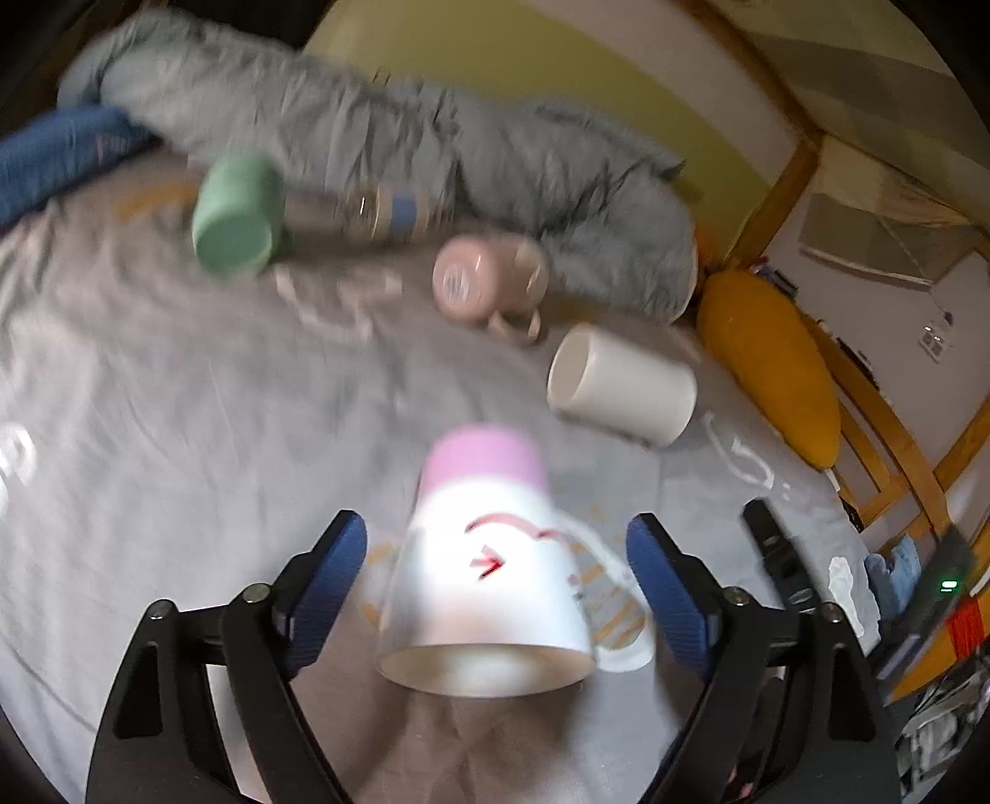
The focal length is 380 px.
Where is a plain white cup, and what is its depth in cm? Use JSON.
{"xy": [606, 381], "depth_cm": 28.1}
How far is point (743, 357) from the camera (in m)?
0.684
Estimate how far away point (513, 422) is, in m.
0.278
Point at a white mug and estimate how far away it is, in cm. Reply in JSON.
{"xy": [482, 615], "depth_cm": 9.2}
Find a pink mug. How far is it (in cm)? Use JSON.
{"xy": [486, 280], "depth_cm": 31.8}
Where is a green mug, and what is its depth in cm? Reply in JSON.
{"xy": [239, 213], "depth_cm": 21.2}
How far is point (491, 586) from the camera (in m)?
0.101
